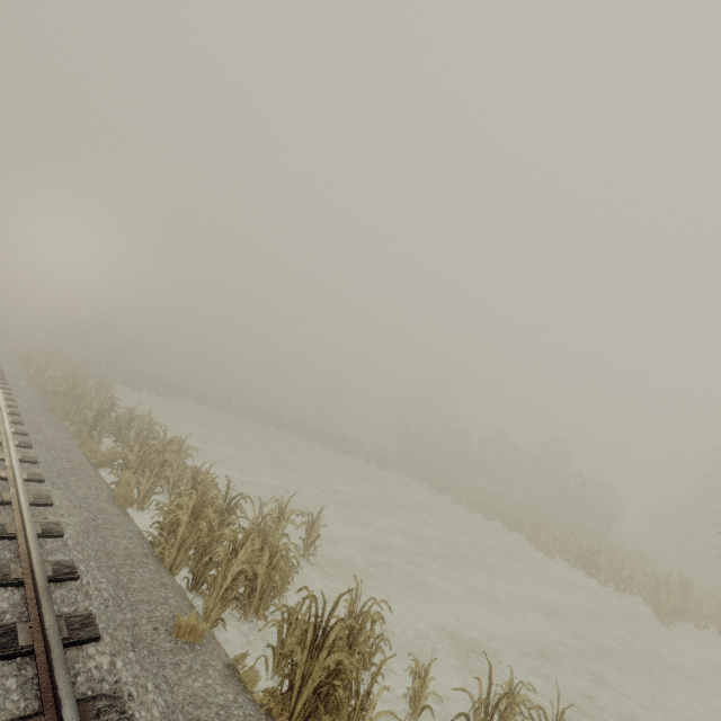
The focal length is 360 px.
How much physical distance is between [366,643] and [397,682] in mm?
1642

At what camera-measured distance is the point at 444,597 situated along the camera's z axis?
1050 cm

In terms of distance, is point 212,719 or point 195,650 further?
point 195,650

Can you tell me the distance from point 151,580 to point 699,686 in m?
13.8

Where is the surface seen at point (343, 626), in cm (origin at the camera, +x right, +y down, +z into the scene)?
(-20, 312, 422)

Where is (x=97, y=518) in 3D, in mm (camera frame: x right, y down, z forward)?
(-4925, 2964, 6750)

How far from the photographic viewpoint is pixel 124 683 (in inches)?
136

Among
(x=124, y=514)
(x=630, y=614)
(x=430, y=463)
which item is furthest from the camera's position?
(x=430, y=463)

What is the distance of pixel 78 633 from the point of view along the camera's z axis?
149 inches

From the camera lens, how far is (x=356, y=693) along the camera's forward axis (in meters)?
3.97

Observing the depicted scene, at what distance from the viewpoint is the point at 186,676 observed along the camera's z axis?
392 cm

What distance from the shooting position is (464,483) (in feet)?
102

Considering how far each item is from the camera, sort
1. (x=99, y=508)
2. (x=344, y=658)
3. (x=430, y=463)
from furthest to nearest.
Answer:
(x=430, y=463)
(x=99, y=508)
(x=344, y=658)

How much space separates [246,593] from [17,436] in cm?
804

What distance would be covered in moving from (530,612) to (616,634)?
296 centimetres

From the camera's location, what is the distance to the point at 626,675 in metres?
9.02

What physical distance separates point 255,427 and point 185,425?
1257 centimetres

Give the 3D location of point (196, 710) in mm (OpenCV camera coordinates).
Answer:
(-1622, 3462, 3568)

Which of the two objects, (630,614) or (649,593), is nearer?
(630,614)

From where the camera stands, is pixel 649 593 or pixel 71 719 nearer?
pixel 71 719

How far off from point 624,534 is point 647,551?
36.7 feet

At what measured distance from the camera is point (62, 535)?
5.50 m
